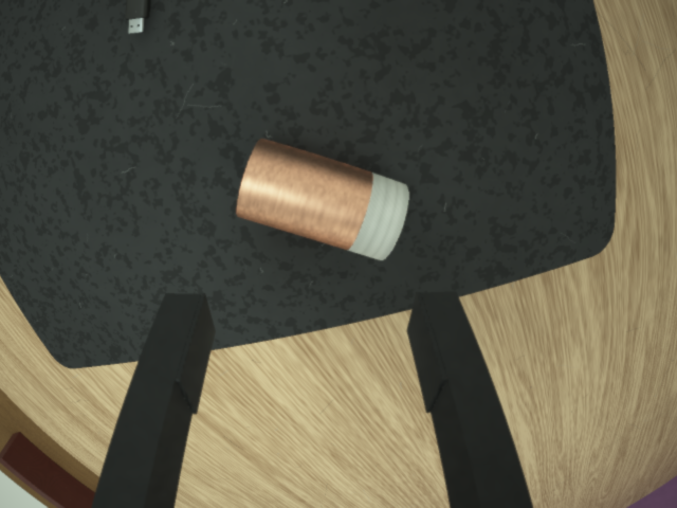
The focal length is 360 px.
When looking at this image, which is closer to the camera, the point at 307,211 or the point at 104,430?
the point at 307,211

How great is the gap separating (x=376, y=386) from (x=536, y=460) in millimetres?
214

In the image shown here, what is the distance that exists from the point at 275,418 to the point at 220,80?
213 millimetres

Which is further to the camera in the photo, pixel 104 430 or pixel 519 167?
pixel 104 430

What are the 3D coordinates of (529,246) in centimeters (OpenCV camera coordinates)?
(10.0, -0.4, 17.0)

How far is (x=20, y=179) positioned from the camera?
5.90 inches

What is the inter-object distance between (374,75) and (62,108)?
0.509 ft

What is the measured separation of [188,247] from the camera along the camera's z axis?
0.559 ft

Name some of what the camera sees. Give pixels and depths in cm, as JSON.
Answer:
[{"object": "battery", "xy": [323, 199], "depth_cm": 12.6}]

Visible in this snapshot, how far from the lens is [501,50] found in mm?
128

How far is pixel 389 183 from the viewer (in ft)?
0.443

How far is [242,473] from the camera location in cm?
27.3

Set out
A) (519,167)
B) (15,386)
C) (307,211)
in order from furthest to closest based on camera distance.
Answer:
(15,386) > (519,167) > (307,211)

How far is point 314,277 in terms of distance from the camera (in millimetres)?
178

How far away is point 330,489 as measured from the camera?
28.2cm

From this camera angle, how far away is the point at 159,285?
0.181 m

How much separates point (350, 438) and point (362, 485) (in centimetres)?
8.2

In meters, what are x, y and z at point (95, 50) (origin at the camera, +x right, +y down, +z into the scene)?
(-0.113, -0.098, 0.123)
